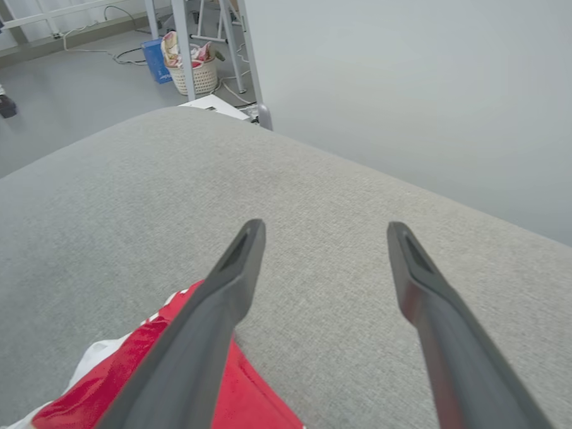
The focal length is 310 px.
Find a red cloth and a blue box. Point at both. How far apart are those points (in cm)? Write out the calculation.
Red cloth: pixel (252, 407), depth ≈ 18.8 cm
Blue box: pixel (151, 47), depth ≈ 166.8 cm
Difference across the image ≈ 127.6 cm
Depth difference = 166.8 − 18.8 = 148.0 cm
Total distance = √(difference across the image² + depth difference²) = √(127.6² + 148.0²) = 195.4 cm
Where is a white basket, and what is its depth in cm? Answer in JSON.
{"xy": [204, 72], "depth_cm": 152.1}
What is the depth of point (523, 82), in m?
0.403
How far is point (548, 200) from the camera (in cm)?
46.0
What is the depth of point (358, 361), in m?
0.229
